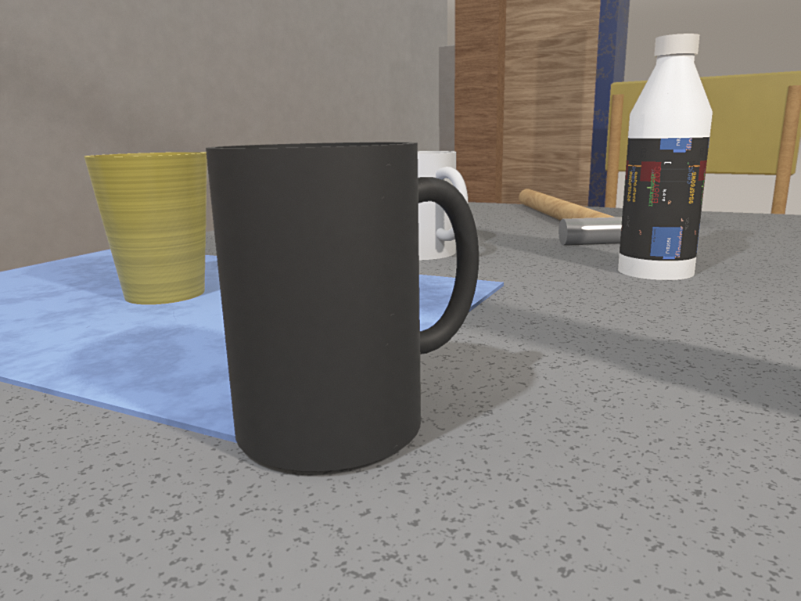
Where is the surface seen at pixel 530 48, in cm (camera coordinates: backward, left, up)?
(-252.4, -53.7, 103.9)

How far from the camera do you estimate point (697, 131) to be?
448 millimetres

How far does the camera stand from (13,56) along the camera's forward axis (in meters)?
2.710

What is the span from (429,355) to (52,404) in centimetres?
18.1

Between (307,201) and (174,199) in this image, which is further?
(174,199)

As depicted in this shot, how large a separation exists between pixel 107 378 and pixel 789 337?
1.195ft

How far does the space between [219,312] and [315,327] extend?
0.738 ft

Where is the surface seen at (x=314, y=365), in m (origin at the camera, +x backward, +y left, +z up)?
(-0.202, 0.028, -0.022)

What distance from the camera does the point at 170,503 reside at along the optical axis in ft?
0.659

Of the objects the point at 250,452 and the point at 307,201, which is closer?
the point at 307,201

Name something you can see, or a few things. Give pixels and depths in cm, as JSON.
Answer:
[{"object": "hammer", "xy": [575, 228], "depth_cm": 61.0}, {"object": "bottle", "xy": [666, 167], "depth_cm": 45.6}]

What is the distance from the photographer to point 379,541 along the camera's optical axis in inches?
7.10

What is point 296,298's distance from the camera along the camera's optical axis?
0.196m

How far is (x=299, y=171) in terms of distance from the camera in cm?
18.5

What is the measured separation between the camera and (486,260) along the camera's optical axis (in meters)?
0.559

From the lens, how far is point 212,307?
41.7 cm

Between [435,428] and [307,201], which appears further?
[435,428]

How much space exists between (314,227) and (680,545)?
0.142 m
